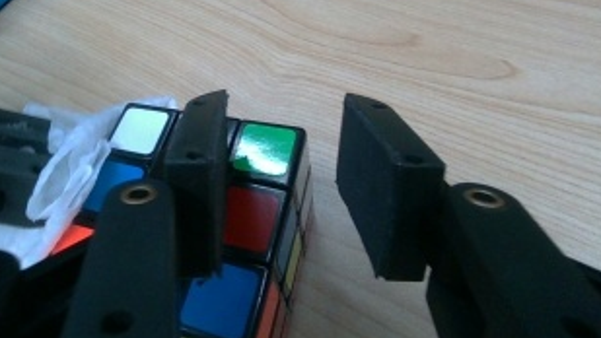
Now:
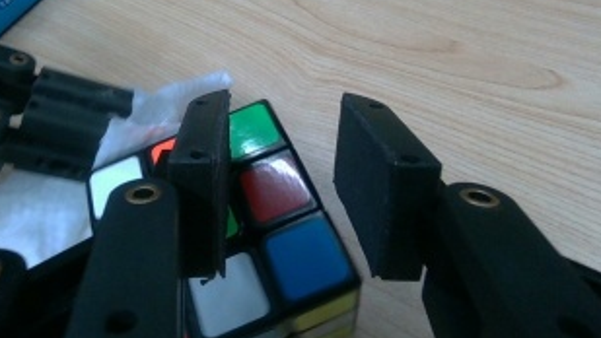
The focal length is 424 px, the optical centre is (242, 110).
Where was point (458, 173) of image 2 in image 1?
hidden
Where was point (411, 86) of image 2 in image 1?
[373, 79]
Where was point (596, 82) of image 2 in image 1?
[546, 71]
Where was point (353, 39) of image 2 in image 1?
[318, 35]
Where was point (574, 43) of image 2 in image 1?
[527, 34]
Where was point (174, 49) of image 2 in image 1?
[142, 49]
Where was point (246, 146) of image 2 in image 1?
hidden
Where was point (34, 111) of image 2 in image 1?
moved
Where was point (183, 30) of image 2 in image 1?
[152, 29]
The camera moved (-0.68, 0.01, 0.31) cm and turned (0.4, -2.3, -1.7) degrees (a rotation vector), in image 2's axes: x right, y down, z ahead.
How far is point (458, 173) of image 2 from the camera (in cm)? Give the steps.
Match in image 1: hidden, so can't triangulate
Depth ≈ 15.5 cm
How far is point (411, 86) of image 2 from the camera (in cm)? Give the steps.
Match in image 1: (373, 79)
Lens distortion: small
Without the rotation = (373, 79) rotated by (-0.4, 2.3, 1.7) degrees = (393, 86)
Shift in x = 393 − 411 = -18 px
Pixels from centre = 393 − 242 = 151 px
Depth = (focal length × move right − pixels from centre × move ahead) ÷ shift = (424 × (-0.68) − 151 × 0.31) ÷ (-18) = (-288.32 − 46.81) ÷ (-18) = -335.13 ÷ (-18) = 18.6 cm
